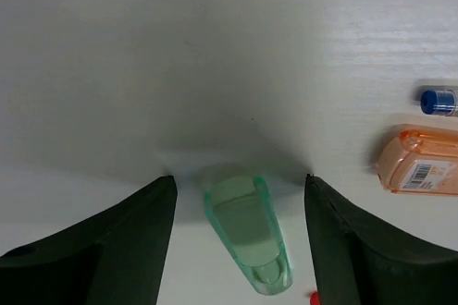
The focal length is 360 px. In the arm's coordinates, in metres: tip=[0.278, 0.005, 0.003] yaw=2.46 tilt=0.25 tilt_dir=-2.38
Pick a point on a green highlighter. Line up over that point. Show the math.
Green highlighter: at (238, 208)
Spot straight below the gripper: (236, 182)
Offset right in the picture ~ 0.000 m
Offset up in the picture ~ -0.006 m
Picture right, in the arm's axes = (cos(yaw), sin(yaw)) = (cos(2.46), sin(2.46)) = (-0.777, 0.630)
Picture up, in the arm's axes = (-sin(yaw), cos(yaw)) = (-0.630, -0.777)
Move = offset right * picture right + offset up * picture up = 0.000 * (-0.777, 0.630) + (-0.006) * (-0.630, -0.777) = (0.004, 0.005) m
Goal = tip + move = (0.278, 0.005) + (0.004, 0.005) = (0.282, 0.010) m
Length of the move = sqrt(0.004**2 + 0.005**2) = 0.006 m
Lined up to begin with (within 0.02 m)? 0.006 < 0.02, so yes
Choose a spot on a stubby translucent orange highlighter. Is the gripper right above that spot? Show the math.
Stubby translucent orange highlighter: at (439, 162)
Spot straight below the gripper: (236, 182)
Offset right in the picture ~ 0.073 m
Offset up in the picture ~ 0.019 m
Picture right, in the arm's axes = (cos(yaw), sin(yaw)) = (cos(2.46), sin(2.46)) = (-0.777, 0.630)
Picture up, in the arm's axes = (-sin(yaw), cos(yaw)) = (-0.630, -0.777)
Move = offset right * picture right + offset up * picture up = 0.073 * (-0.777, 0.630) + 0.019 * (-0.630, -0.777) = (-0.069, 0.031) m
Goal = tip + move = (0.278, 0.005) + (-0.069, 0.031) = (0.209, 0.036) m
Length of the move = sqrt((-0.069)**2 + 0.031**2) = 0.076 m
Lined up (within 0.02 m)? 0.076 >= 0.02, so no
